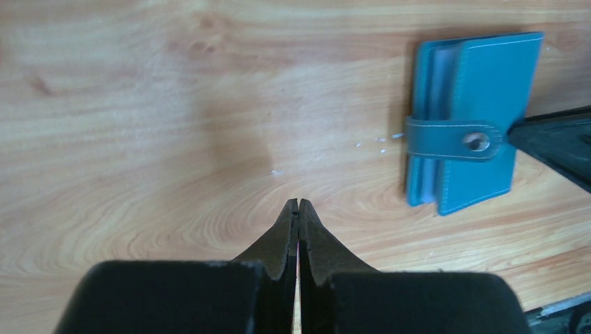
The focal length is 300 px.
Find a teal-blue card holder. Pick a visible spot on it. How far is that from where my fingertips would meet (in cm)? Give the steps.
Where the fingertips would meet: at (298, 205), depth ≈ 14.9 cm
Teal-blue card holder: at (474, 72), depth ≈ 16.3 cm
Forward = object depth − fingertip depth = 16.3 − 14.9 = 1.4 cm
Right of the fingertips ≈ 9.6 cm
Down from the fingertips ≈ -7.1 cm
Total distance = √(forward² + right² + down²) = √(1.4² + 9.6² + (-7.1)²) = 12.0 cm
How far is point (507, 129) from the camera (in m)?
0.19
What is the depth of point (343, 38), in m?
0.16
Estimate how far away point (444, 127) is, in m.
0.17
